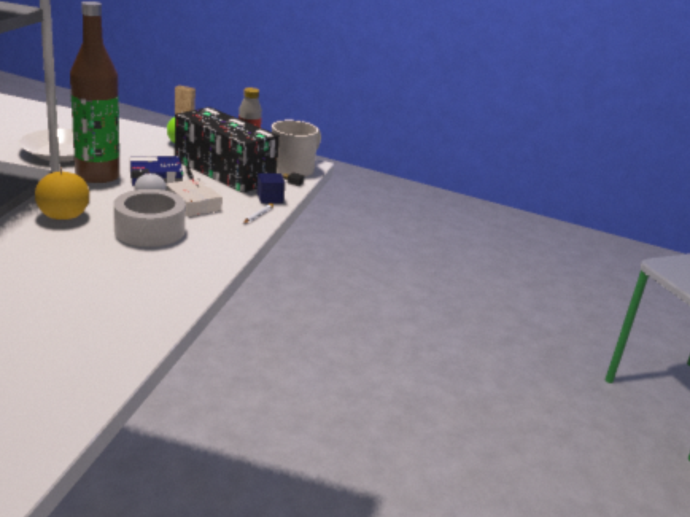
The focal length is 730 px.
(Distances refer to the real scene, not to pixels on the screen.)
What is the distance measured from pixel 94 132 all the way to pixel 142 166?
0.336ft

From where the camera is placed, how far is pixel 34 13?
1.115 m

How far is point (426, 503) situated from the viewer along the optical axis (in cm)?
190.5

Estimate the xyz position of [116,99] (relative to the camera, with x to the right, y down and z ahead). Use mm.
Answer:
(-389, -272, 1249)

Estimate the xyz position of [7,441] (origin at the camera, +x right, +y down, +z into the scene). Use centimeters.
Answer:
(-33.2, 17.9, 74.3)

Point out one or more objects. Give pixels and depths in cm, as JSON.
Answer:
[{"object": "bottle", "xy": [94, 104], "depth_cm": 122.0}]

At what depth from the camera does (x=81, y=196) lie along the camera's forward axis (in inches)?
44.62

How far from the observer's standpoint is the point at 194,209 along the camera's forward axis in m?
1.213

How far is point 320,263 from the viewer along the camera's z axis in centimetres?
295.3

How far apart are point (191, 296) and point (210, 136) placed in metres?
0.424

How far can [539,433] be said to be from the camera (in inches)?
86.10

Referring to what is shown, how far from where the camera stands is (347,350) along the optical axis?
8.040ft

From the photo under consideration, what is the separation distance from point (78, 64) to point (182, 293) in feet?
1.527

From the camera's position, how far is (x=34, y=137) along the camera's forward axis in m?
1.396
